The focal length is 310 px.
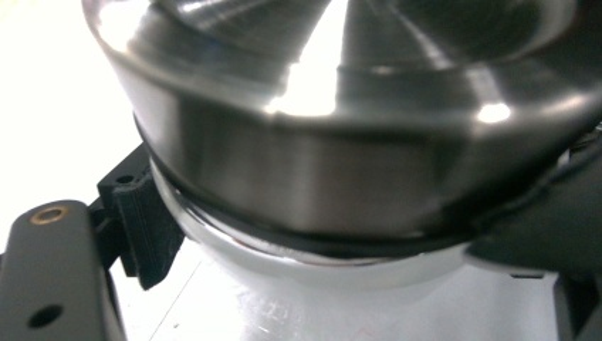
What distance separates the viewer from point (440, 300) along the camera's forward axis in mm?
175

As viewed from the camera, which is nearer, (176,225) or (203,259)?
(176,225)

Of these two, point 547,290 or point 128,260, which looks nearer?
point 128,260

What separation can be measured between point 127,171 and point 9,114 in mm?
242

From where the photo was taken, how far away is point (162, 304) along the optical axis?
6.71 inches

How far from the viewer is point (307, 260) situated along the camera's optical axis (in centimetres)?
6.9

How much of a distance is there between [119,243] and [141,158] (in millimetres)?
24

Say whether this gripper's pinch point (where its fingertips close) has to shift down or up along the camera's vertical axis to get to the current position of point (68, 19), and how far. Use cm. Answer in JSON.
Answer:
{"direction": "up", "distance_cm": 14.8}

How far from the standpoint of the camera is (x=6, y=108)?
0.792 ft

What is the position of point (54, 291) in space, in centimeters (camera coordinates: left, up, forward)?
(4.2, -2.1, 5.3)

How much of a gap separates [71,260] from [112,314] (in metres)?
0.015

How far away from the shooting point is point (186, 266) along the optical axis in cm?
18.2

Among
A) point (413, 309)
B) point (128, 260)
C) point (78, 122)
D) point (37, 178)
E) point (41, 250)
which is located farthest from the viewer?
point (78, 122)

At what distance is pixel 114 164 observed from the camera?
0.218m

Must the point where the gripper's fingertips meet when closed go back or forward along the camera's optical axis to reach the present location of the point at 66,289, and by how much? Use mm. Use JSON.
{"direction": "back", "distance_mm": 54}

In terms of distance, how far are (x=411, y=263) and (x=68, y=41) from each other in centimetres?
35.5

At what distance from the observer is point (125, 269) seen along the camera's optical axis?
0.084 metres

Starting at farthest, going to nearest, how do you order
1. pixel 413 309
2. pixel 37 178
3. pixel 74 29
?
1. pixel 74 29
2. pixel 37 178
3. pixel 413 309

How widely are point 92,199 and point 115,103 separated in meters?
0.087

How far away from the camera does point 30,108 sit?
0.794 feet

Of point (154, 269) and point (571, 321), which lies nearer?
point (571, 321)

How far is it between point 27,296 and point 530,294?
0.226 meters

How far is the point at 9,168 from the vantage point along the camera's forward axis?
0.701ft

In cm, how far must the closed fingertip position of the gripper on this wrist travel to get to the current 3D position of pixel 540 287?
17.2

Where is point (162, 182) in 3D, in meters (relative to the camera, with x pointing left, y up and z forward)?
(0.037, -0.003, 0.081)

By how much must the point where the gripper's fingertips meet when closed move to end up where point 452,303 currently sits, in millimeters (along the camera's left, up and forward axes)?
(-81, -80, 67)

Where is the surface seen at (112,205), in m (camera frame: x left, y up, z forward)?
(0.048, -0.009, 0.079)
